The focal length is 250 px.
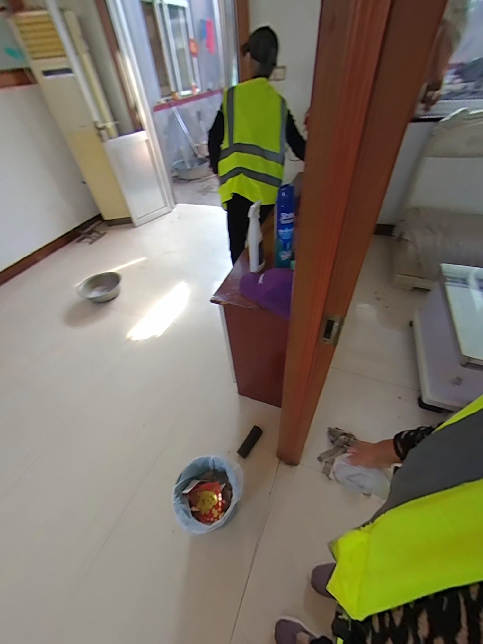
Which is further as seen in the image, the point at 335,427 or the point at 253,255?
the point at 335,427

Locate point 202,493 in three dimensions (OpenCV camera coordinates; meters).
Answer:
(-0.161, 0.707, 1.031)

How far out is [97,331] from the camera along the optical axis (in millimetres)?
2085

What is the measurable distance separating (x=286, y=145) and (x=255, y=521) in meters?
2.027

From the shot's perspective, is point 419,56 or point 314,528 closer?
point 419,56

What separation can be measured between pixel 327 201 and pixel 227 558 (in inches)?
52.68

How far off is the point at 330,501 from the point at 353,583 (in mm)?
998

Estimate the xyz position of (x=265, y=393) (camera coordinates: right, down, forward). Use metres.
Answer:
(0.133, 0.398, 1.393)

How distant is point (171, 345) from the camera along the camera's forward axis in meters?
1.964

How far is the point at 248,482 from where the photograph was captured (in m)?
1.183

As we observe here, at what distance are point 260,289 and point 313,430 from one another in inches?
33.96

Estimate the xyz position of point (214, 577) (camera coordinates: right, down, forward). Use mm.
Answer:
(-110, 1027, 1003)

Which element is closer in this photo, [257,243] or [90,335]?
[257,243]

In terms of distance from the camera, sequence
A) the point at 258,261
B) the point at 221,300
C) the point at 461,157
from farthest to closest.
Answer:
the point at 461,157, the point at 258,261, the point at 221,300

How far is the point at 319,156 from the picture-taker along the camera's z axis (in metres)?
0.312

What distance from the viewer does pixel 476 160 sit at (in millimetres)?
1784

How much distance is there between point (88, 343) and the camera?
6.717ft

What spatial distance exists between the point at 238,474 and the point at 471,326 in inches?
53.77

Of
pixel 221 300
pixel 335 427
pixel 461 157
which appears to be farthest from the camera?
pixel 461 157

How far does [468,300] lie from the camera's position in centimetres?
129.9

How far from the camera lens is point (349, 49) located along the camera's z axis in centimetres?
24.3

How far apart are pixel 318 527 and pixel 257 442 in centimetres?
42.0

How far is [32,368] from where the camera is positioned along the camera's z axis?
1.954m
